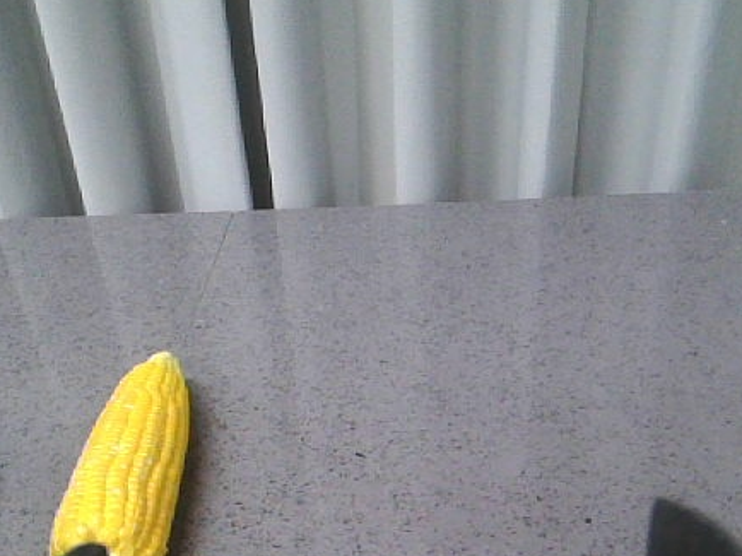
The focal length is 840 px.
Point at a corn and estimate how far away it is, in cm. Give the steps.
Position in the image: (118, 502)
Edges: (85, 448), (178, 486)
Apparent size = sqrt((178 - 85)^2 + (486 - 448)^2) = 100 px
Physical size: about 4.8 cm
Distance from the camera = focal length * physical size / apparent size = 840 * 4.8 / 100 = 40.3 cm
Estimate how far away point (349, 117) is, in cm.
74.9
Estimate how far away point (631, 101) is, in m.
0.744
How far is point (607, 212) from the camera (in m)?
0.736
